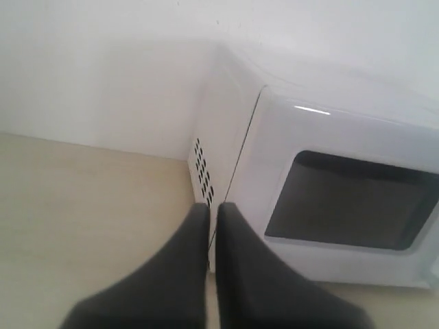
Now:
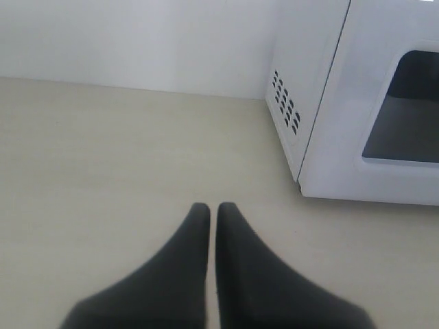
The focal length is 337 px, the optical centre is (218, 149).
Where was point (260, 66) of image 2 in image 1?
[184, 130]
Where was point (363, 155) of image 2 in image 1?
[266, 234]
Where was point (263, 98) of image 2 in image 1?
[185, 159]
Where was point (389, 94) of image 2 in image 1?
[287, 181]
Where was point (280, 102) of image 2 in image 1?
[199, 170]
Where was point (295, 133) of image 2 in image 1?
[209, 206]
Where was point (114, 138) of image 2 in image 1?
[21, 199]
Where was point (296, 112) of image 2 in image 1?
[211, 186]
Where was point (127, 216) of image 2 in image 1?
[24, 294]
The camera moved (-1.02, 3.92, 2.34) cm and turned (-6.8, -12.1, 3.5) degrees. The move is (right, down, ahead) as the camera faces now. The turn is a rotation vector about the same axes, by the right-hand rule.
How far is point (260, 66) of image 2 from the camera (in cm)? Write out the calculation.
Match in image 1: (184, 130)
Lens distortion: small
With the camera's turn undone = (184, 130) rotated by (6.8, 12.1, -3.5) degrees = (253, 89)
Shift in y = 89 - 66 = 23 px
Pixels from centre = 89 - 149 = -60 px
Depth = (focal length × move down - pixels from centre × move ahead) / shift = (337 × 3.92 - (-60) × 2.34) / 23 = (1321.04 - (-140.4)) / 23 = 1461.44 / 23 = 63.5 cm
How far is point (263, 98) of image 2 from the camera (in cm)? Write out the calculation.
Match in image 1: (185, 159)
Lens distortion: small
With the camera's turn undone = (185, 159) rotated by (6.8, 12.1, -3.5) degrees = (256, 119)
Shift in y = 119 - 98 = 21 px
Pixels from centre = 119 - 149 = -30 px
Depth = (focal length × move down - pixels from centre × move ahead) / shift = (337 × 3.92 - (-30) × 2.34) / 21 = (1321.04 - (-70.2)) / 21 = 1391.24 / 21 = 66.2 cm
